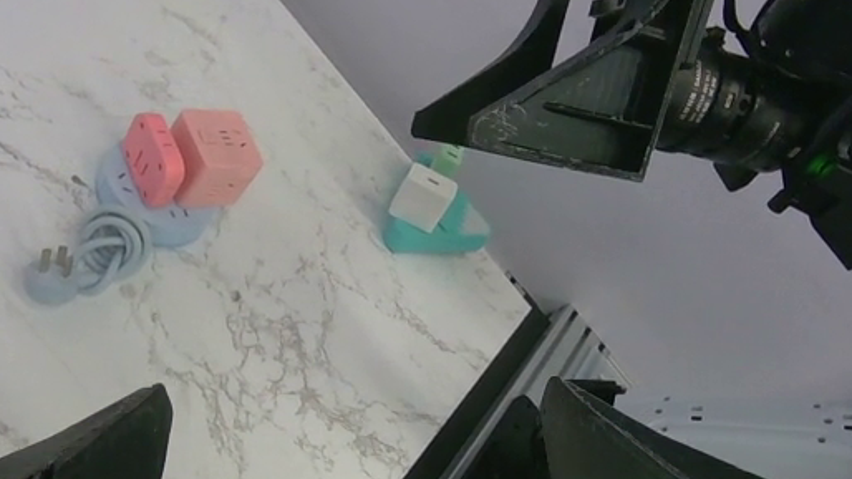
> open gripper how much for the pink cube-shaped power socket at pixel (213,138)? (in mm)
approx. 63 mm
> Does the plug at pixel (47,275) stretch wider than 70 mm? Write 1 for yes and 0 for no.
0
